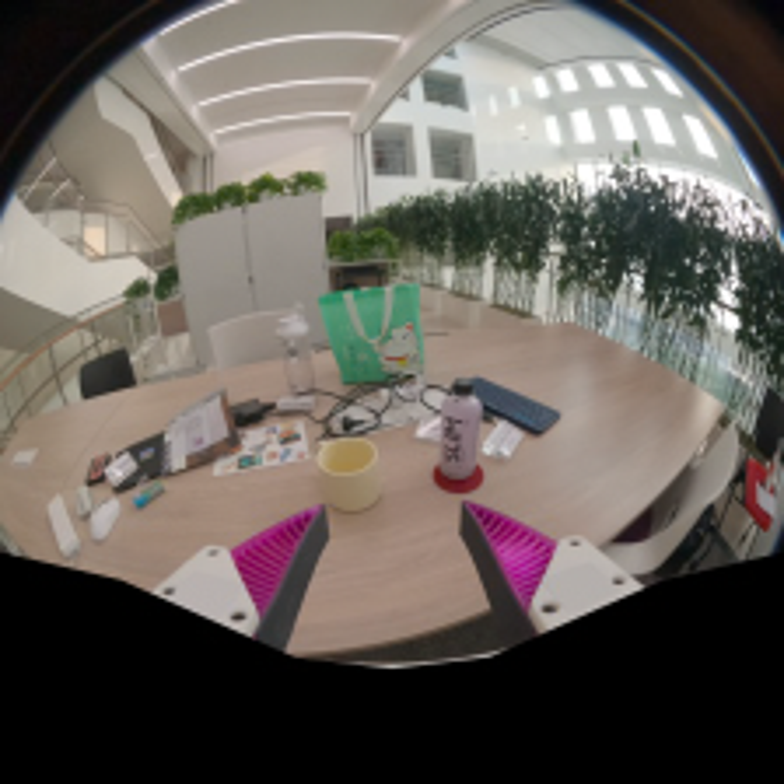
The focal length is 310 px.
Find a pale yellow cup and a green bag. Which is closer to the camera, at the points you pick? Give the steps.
Pale yellow cup: pixel (355, 460), depth ≈ 50.2 cm
Green bag: pixel (372, 334), depth ≈ 80.9 cm
Compare the depths: 50.2 < 80.9
Closer: pale yellow cup
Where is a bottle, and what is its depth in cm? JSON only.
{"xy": [460, 411], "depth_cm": 45.5}
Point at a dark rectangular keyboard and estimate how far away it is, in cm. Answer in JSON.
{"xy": [523, 411], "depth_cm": 66.3}
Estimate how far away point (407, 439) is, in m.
0.626
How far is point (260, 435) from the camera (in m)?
0.656
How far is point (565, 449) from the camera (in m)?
0.544
